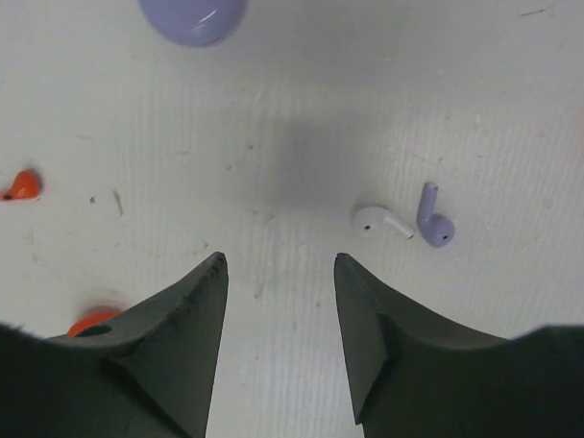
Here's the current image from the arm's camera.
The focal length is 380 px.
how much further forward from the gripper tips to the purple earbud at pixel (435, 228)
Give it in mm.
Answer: 36 mm
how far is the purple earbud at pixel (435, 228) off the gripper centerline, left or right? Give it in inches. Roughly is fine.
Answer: right 3 in
